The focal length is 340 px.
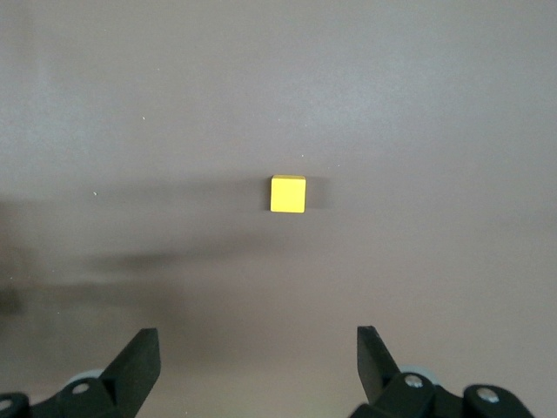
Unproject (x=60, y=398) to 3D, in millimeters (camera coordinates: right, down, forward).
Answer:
(-66, 57, 101)

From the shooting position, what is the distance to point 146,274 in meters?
0.58

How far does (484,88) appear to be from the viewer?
0.49 metres

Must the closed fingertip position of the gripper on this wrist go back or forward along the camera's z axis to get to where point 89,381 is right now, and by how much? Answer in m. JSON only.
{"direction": "back", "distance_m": 0.059}

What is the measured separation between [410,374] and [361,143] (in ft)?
1.47

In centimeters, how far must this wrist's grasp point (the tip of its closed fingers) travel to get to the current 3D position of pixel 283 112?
40.8

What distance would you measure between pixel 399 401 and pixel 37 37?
65.6cm

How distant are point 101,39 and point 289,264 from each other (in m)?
0.45

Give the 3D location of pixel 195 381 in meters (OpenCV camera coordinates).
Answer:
(-0.159, 0.319, 0.622)

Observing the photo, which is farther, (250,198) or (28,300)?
(28,300)

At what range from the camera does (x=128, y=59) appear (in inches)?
19.96

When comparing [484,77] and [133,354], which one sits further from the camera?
[484,77]

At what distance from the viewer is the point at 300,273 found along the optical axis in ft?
1.86

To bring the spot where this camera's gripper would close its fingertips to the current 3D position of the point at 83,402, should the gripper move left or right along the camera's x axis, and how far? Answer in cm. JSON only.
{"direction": "left", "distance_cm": 4.6}

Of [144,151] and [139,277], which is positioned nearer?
[144,151]

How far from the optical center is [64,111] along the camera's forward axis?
52.7 centimetres

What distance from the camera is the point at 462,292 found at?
56.3cm

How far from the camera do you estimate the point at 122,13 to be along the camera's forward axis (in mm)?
494

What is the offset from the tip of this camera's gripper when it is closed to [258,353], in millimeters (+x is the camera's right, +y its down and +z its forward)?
(-28, 197, 440)

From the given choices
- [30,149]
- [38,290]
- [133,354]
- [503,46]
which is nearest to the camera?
[133,354]

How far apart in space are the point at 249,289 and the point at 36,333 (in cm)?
40.6

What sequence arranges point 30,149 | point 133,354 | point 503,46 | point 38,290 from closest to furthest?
point 133,354 < point 503,46 < point 30,149 < point 38,290

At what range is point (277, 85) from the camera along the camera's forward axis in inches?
19.93

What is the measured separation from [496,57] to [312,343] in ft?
1.76

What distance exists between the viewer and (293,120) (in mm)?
516

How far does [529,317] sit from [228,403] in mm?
556

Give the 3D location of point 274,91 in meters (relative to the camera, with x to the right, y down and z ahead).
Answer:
(-0.009, -0.180, 0.508)
